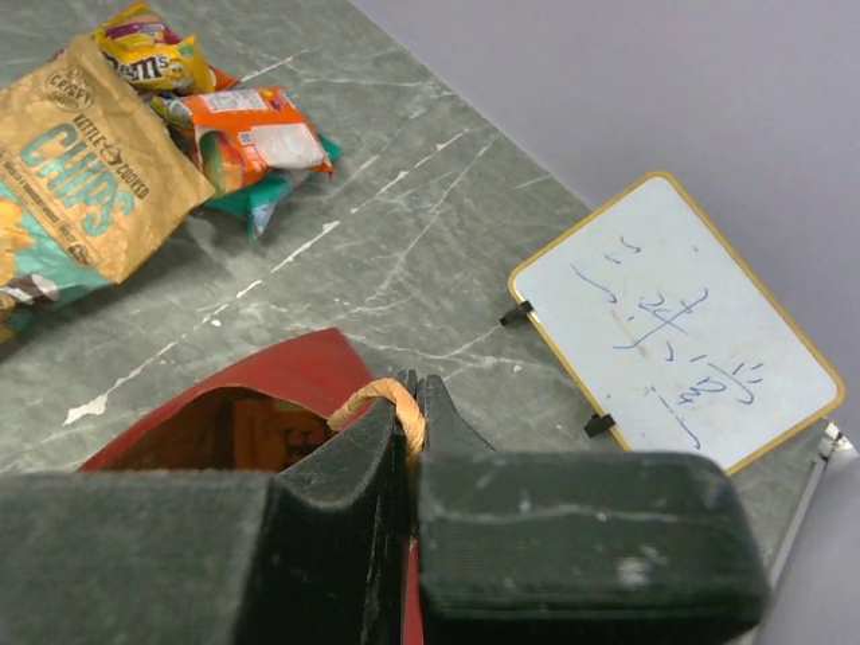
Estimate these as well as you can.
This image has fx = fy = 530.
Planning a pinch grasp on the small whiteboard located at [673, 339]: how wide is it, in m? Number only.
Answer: 0.208
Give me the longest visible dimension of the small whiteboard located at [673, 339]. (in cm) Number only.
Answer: 29.6
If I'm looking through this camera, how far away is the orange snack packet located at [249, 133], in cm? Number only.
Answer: 52.6
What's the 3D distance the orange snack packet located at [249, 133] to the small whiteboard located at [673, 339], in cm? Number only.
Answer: 48.1
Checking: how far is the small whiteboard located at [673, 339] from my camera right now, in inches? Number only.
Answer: 21.5
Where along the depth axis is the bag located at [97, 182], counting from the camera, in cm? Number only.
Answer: 49.8
